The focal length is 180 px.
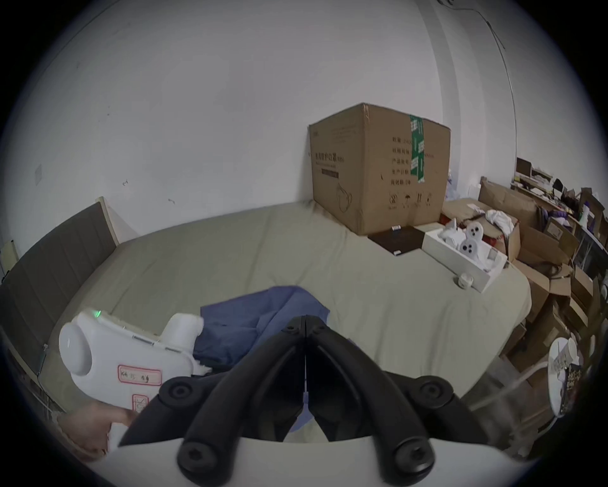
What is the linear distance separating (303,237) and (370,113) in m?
0.510

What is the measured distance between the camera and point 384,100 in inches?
37.67

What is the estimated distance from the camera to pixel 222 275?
0.502 metres

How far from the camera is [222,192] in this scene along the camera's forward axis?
3.300 feet

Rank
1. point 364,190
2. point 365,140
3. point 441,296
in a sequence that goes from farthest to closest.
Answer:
1. point 364,190
2. point 365,140
3. point 441,296

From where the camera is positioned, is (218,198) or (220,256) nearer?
(220,256)

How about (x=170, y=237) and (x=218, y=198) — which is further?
(x=218, y=198)

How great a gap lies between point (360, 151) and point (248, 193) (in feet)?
2.433

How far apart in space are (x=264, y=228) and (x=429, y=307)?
0.692 metres

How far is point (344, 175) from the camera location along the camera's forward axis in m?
0.709

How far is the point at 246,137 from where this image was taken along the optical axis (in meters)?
0.905

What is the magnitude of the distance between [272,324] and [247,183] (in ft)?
3.020

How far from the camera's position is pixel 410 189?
64.1 centimetres

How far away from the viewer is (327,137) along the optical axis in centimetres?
77.2

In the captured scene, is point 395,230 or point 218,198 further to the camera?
point 218,198

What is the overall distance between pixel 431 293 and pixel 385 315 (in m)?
0.154

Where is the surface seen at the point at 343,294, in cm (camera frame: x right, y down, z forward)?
(9.3, 12.0, 41.1)

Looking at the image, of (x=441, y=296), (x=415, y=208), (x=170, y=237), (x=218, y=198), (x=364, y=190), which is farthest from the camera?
(x=218, y=198)

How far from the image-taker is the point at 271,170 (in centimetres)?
103.9

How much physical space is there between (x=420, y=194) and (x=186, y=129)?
1.284 meters

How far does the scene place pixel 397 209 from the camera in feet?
2.191

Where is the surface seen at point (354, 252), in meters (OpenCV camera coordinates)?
(0.163, 0.027, 0.570)

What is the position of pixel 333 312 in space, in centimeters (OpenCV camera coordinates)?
(6.4, 14.7, 36.6)
